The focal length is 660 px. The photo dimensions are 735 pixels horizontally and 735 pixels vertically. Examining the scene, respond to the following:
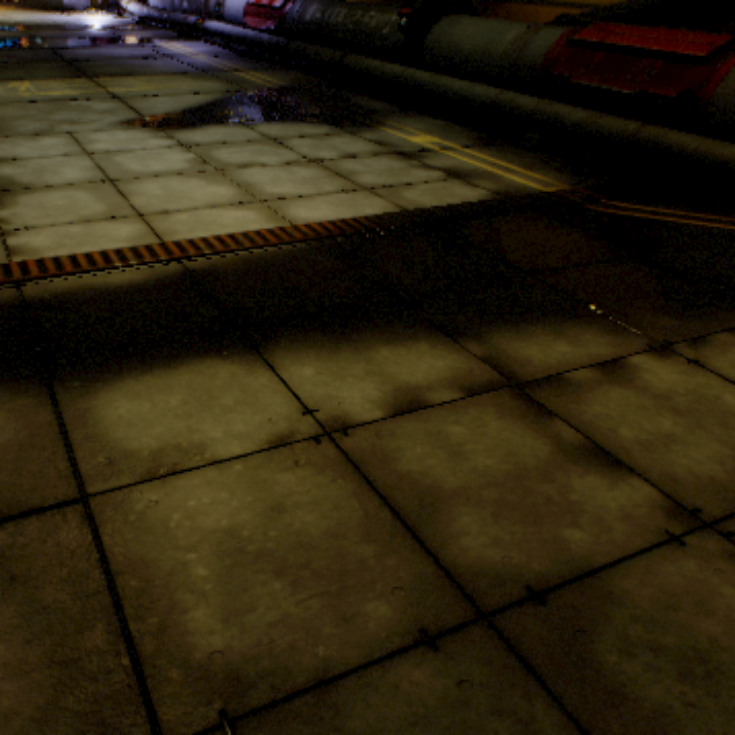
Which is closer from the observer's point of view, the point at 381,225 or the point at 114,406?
the point at 114,406

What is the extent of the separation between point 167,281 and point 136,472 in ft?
4.42

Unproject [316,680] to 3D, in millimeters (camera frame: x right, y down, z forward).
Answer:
(-111, 645, 1329)

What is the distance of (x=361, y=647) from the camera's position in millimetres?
1413

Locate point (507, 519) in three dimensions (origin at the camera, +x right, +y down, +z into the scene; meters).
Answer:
(0.36, 0.41, 1.82)

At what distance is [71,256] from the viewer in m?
3.03

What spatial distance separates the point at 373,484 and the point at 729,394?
1414 millimetres

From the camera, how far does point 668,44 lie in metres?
5.38

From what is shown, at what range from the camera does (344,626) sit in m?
1.45

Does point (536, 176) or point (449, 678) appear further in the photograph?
point (536, 176)

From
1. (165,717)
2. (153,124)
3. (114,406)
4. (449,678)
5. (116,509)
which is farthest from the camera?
(153,124)

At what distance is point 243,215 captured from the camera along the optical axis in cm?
378

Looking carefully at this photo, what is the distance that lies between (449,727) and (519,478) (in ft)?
2.73

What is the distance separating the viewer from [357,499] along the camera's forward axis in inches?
71.5

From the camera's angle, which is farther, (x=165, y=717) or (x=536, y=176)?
(x=536, y=176)

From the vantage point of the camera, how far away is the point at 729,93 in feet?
16.3

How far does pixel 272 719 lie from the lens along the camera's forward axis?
124 centimetres

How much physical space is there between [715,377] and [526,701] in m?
1.68

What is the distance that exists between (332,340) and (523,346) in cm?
75

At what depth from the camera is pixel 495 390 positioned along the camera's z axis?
239cm

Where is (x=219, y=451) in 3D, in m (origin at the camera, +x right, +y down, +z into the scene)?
(-0.45, 0.25, 1.92)

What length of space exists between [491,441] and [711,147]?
3574mm

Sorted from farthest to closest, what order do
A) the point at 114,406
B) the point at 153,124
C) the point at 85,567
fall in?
the point at 153,124, the point at 114,406, the point at 85,567
